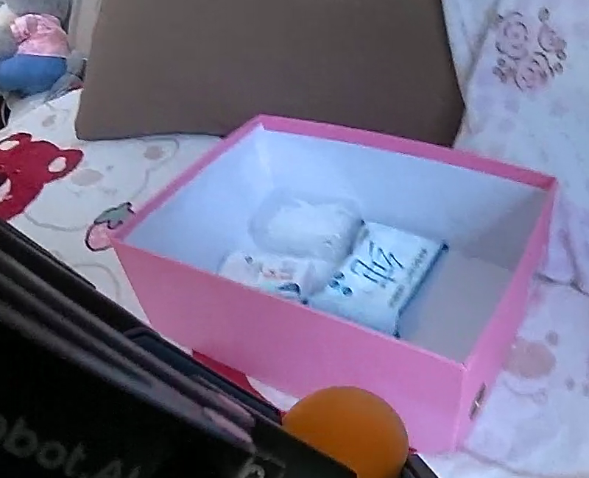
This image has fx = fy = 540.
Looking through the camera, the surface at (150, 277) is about 41.1 centimetres away.
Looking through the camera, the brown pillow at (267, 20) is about 61.9 centimetres away.
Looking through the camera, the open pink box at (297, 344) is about 34.9 centimetres away.
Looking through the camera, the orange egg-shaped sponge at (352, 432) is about 13.0 centimetres away.
